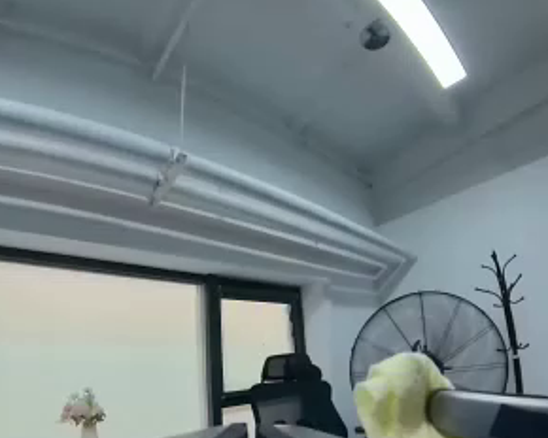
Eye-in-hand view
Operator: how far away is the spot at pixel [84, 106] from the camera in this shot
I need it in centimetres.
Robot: It's 152.8 centimetres away.
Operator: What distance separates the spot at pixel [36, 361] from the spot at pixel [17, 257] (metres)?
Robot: approx 0.609 metres
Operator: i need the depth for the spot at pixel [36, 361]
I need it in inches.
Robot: 44.6 inches from the camera.
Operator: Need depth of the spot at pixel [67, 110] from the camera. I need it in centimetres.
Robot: I'd say 144.2 centimetres.
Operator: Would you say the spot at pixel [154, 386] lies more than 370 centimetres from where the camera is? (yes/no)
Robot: No.
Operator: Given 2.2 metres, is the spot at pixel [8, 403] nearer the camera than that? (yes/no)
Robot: Yes.
